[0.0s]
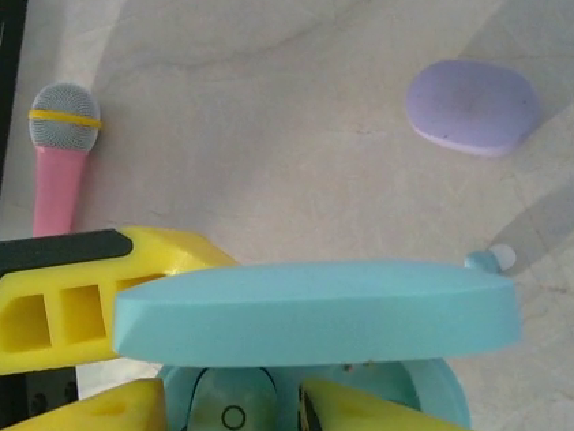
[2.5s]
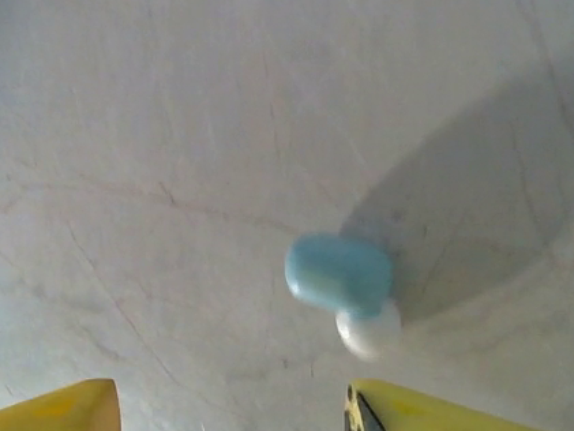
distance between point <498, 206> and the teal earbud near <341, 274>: 3.2 cm.
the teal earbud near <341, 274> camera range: 11.1 cm.
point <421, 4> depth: 10.3 cm.
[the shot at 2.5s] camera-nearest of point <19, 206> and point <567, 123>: Point <567, 123>.
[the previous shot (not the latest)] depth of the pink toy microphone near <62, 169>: 37.2 cm.
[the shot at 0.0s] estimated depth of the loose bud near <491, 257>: 26.5 cm.
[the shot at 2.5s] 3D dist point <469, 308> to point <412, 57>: 4.9 cm.
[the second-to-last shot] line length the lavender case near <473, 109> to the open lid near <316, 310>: 22.2 cm.
